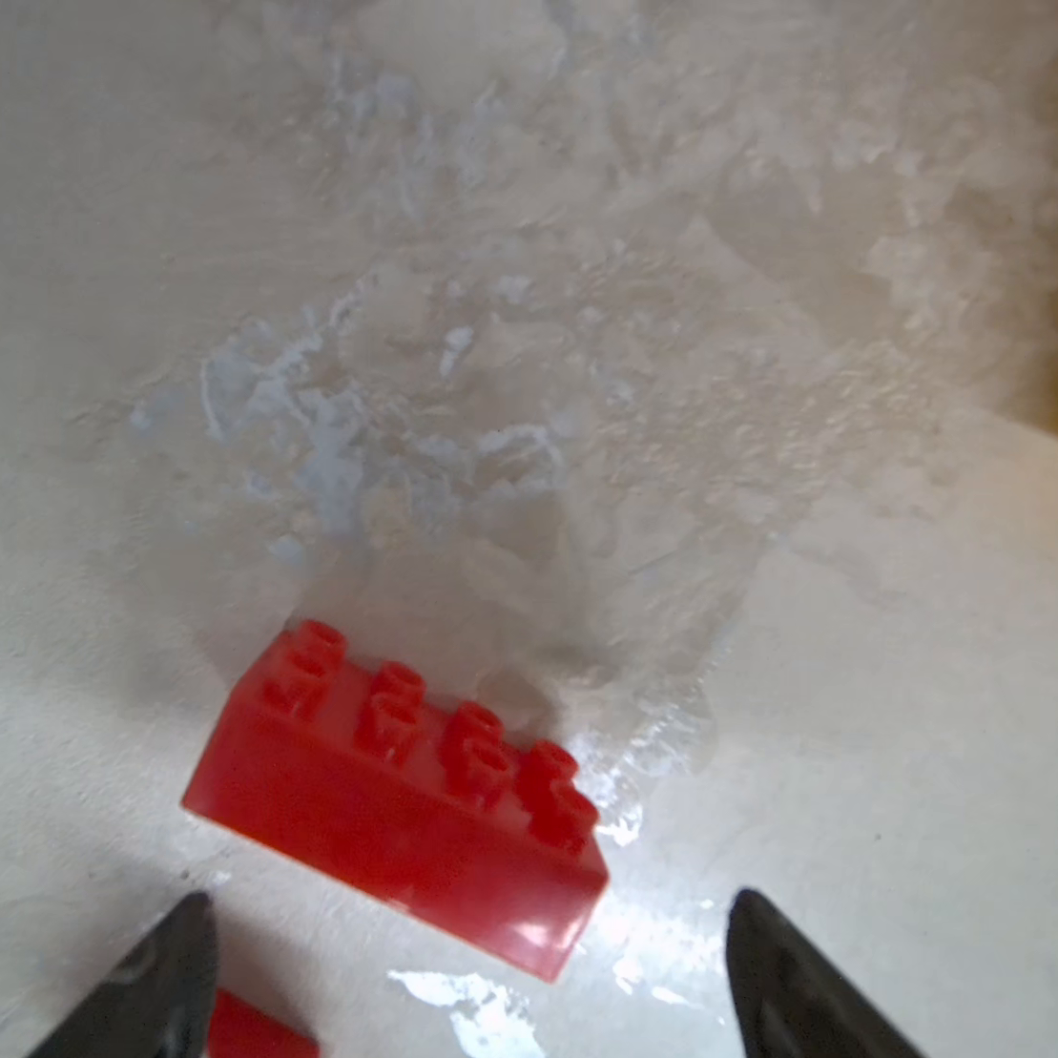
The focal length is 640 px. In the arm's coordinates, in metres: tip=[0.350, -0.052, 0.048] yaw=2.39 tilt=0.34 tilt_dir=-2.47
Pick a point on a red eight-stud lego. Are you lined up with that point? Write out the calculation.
Red eight-stud lego: at (399, 803)
Spot straight below the gripper: (462, 884)
Offset right in the picture ≈ -0.009 m
Offset up in the picture ≈ 0.013 m
Picture right, in the arm's axes = (cos(yaw), sin(yaw)) = (cos(2.39), sin(2.39)) = (-0.731, 0.683)
Picture up, in the arm's axes = (-sin(yaw), cos(yaw)) = (-0.683, -0.731)
Move = offset right · picture right + offset up · picture up = -0.009 · (-0.731, 0.683) + 0.013 · (-0.683, -0.731) = (-0.002, -0.016) m
Target = tip + move = (0.350, -0.052) + (-0.002, -0.016) = (0.348, -0.068) m
Distance to move = √((-0.002)² + (-0.016)²) = 0.016 m
Lined up (within 0.02 m)? 0.016 < 0.02, so yes
